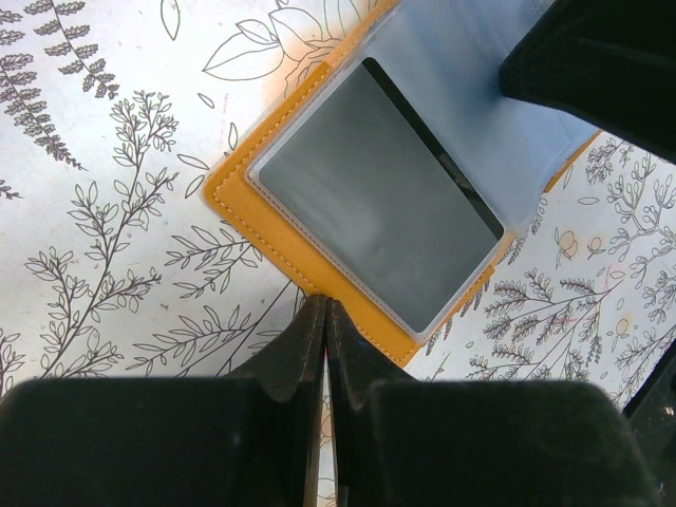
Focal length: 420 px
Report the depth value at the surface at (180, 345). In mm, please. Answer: It's about 136 mm away.
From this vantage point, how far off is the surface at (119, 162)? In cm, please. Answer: 12.0 cm.
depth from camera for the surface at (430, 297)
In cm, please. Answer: Around 16.2 cm.
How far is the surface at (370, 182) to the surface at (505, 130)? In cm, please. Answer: It's about 6.2 cm.
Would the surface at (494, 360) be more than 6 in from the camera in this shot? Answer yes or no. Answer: Yes
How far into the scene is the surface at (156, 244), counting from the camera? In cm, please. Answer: It's about 12.8 cm away.
